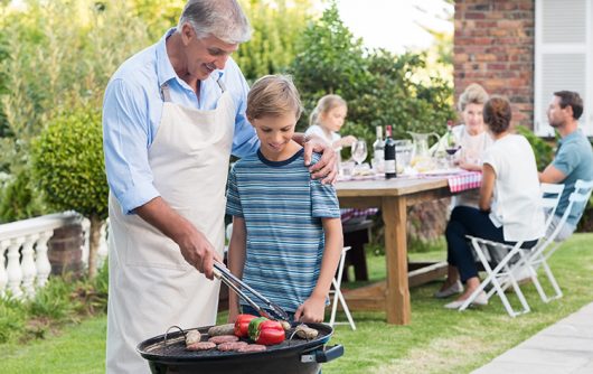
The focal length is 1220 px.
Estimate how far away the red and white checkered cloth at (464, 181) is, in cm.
812.5
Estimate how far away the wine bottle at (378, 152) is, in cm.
810.2
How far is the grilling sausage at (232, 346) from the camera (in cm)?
328.2
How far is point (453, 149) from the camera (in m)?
8.648
